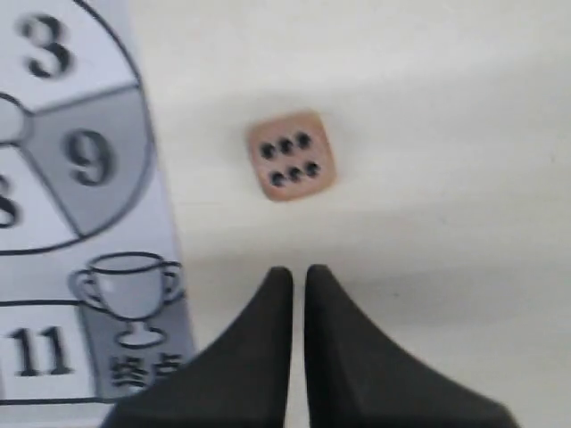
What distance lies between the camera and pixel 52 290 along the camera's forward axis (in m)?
0.191

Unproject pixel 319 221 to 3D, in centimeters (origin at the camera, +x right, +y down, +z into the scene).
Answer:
(1.5, 1.1, 18.7)

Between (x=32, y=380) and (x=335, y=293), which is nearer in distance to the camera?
(x=335, y=293)

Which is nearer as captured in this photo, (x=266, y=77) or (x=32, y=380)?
(x=266, y=77)

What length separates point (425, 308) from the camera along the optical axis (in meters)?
0.195

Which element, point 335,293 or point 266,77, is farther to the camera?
point 266,77

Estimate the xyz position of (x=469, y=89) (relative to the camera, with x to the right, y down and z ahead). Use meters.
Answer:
(0.074, -0.042, 0.176)

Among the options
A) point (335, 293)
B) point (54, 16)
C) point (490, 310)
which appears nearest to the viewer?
point (335, 293)

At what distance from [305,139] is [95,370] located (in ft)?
0.459

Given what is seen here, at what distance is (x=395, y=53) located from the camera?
0.568 feet

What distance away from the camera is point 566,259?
190mm

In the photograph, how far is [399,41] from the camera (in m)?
0.172

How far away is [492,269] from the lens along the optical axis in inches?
7.53

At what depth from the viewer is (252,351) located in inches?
2.89

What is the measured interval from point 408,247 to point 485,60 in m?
0.081

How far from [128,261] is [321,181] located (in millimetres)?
91

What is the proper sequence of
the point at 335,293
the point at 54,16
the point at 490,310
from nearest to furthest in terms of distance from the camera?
the point at 335,293 → the point at 54,16 → the point at 490,310

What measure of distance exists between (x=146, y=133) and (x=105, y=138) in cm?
1.7

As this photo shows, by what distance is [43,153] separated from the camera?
0.180 metres

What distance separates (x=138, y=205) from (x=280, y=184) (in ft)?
0.216

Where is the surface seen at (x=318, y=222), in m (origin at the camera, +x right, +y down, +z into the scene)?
(0.015, 0.012, 0.187)

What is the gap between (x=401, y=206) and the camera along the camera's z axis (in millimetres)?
186

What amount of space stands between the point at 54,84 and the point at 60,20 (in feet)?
0.080
